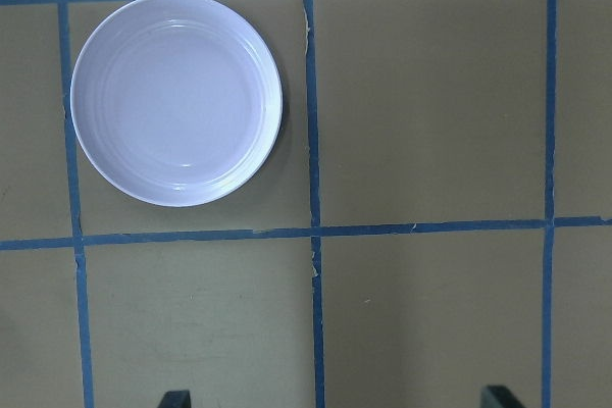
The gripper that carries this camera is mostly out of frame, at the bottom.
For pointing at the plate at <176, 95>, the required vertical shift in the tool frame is up.
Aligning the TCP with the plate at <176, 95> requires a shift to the left.
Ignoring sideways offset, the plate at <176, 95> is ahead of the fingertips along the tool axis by 0.33 m.
